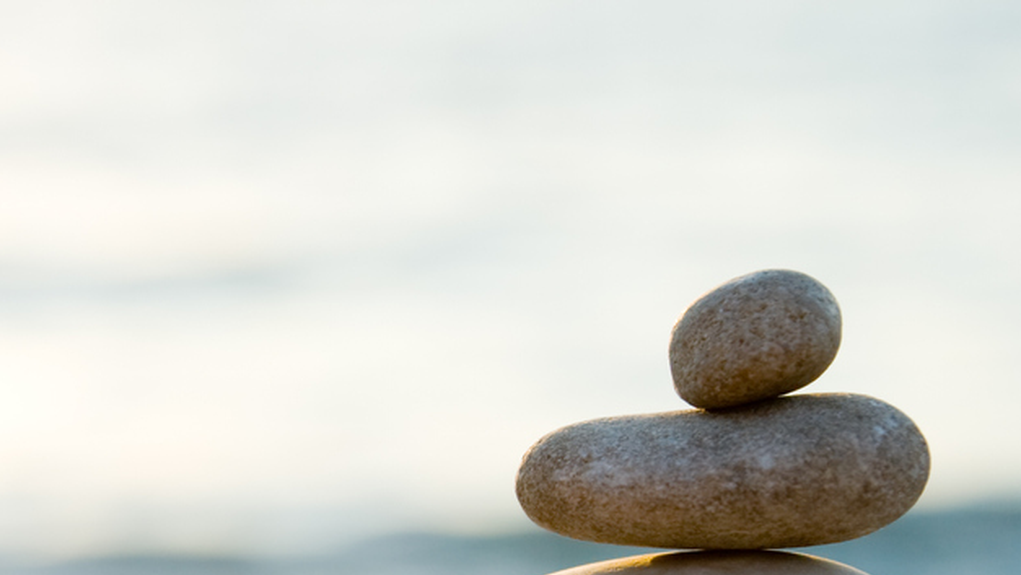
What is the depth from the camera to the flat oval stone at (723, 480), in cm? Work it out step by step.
Edge pixels: (517, 472), (927, 470)
Actual size across the line of sight ≈ 6.3 cm
Size in pixels = √((927 - 517)² + (472 - 470)²) = 410 px
Focal length ≈ 4260 px
Distance = focal length · actual size / size in pixels = 4260 · 6.3 / 410 = 65.5 cm
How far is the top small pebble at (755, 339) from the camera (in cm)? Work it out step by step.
Edge pixels: (670, 339), (841, 339)
Actual size across the line of sight ≈ 2.6 cm
Size in pixels = 841 - 670 = 171 px
Distance = focal length · actual size / size in pixels = 4260 · 2.6 / 171 = 64.8 cm
